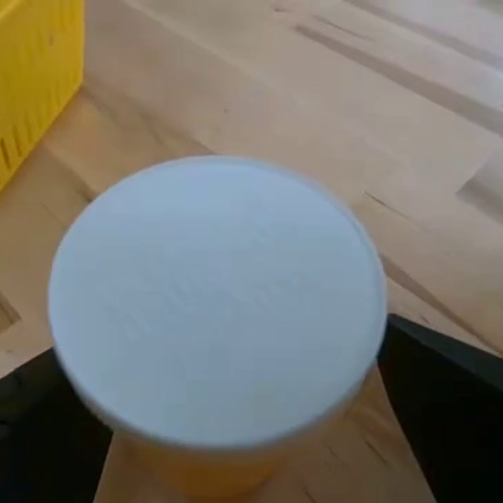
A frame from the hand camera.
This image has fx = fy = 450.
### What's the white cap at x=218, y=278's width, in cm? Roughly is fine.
Close to 5 centimeters.

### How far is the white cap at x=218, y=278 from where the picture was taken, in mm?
The white cap at x=218, y=278 sits about 70 millimeters away.

